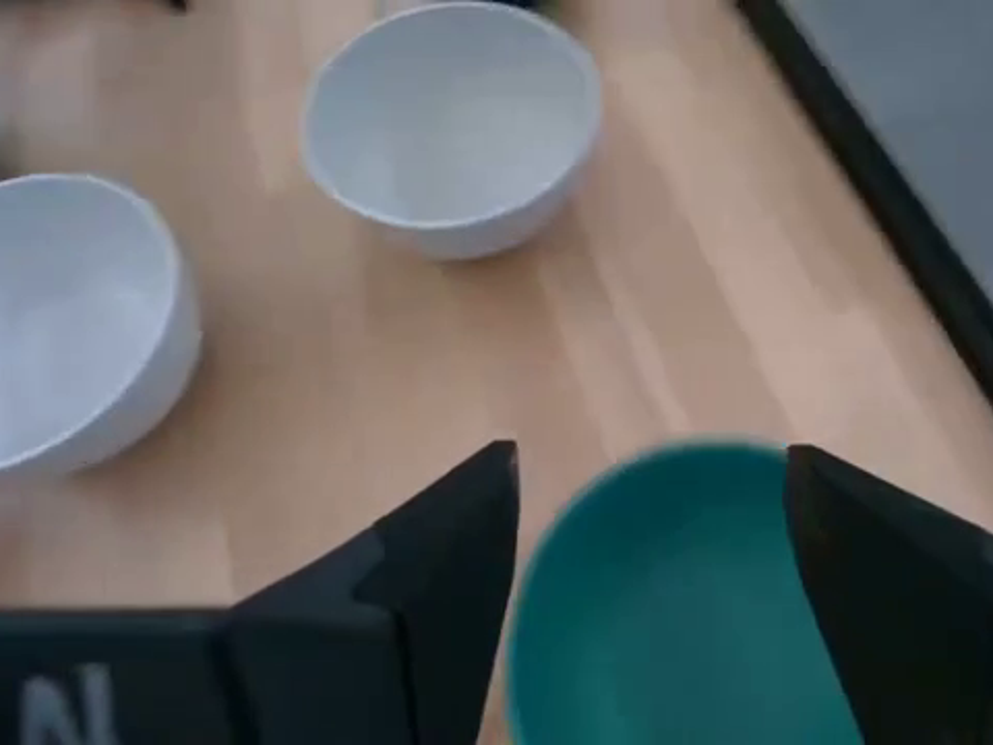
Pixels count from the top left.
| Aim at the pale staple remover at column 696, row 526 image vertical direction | Not in frame. |
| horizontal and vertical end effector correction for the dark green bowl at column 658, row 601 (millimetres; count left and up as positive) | (-23, -136) |
